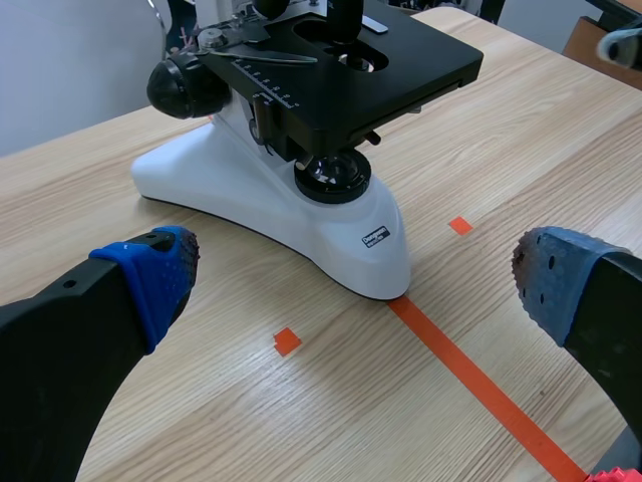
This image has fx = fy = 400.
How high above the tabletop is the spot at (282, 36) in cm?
17.9
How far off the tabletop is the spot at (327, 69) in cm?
17.7
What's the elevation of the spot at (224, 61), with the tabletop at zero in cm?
17.5
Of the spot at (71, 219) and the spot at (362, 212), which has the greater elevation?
spot at (362, 212)
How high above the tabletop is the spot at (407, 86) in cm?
17.5
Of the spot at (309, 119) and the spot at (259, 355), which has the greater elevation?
spot at (309, 119)
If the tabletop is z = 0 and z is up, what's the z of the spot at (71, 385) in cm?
22.7
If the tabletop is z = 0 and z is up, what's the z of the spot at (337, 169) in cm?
8.9
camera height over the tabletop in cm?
30.1
